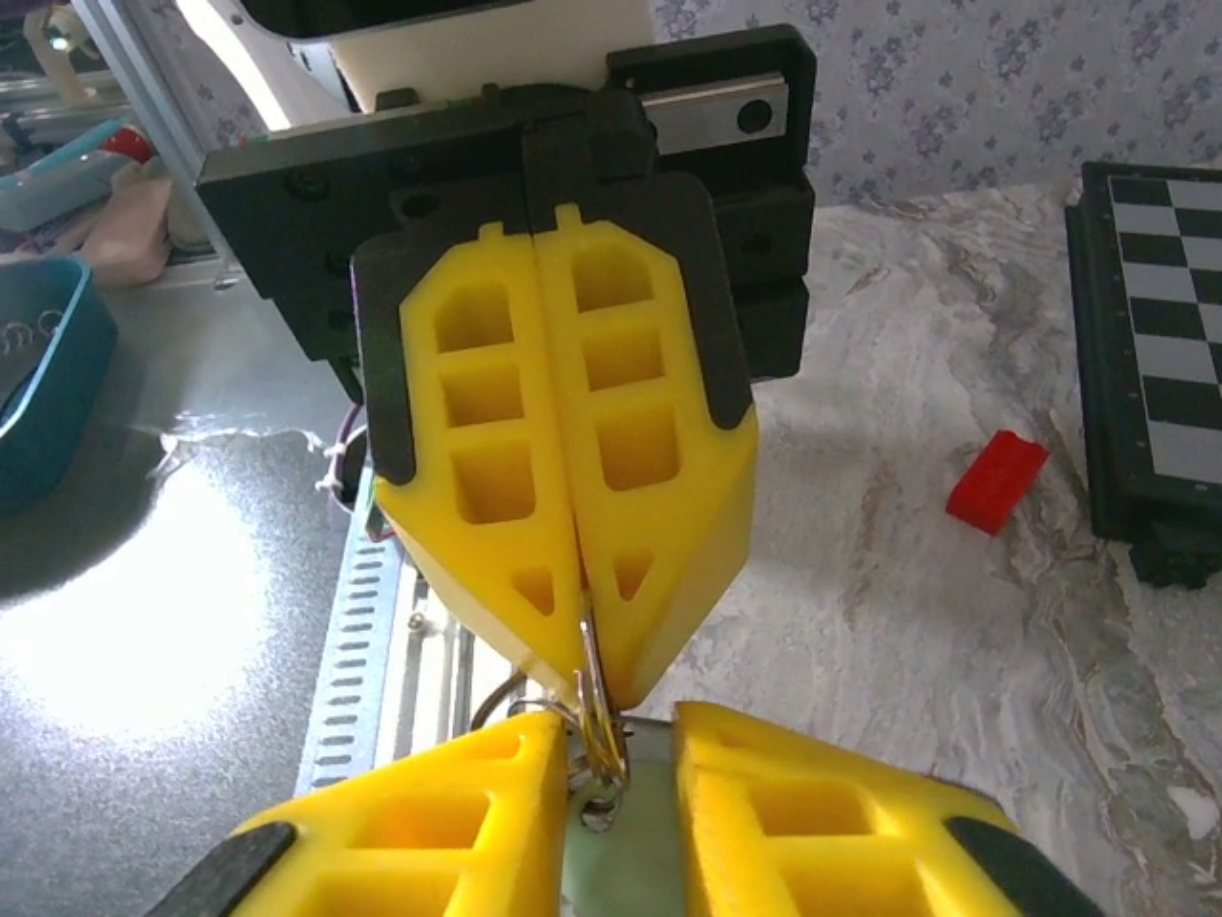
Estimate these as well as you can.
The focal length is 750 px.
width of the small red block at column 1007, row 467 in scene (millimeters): 31
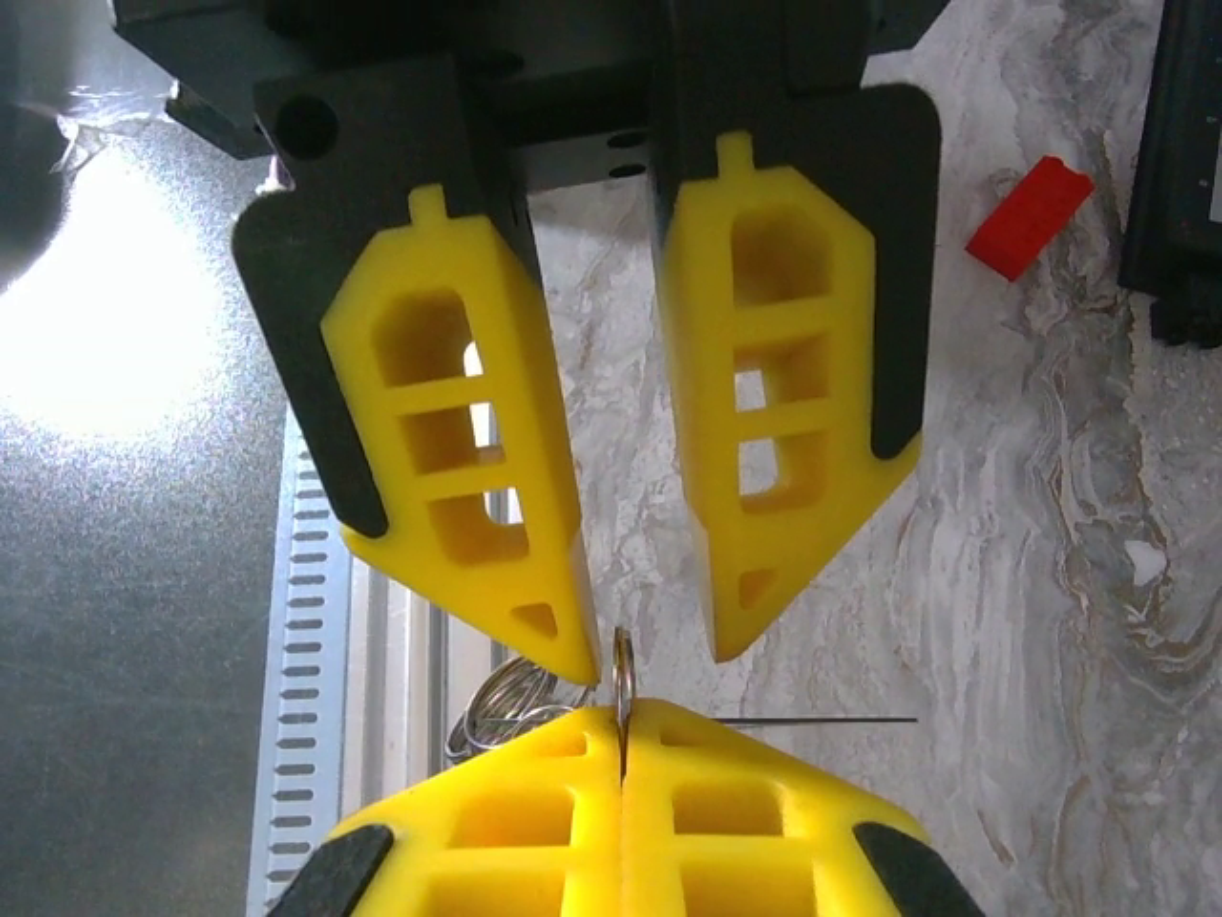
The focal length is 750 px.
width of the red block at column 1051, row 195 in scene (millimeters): 31
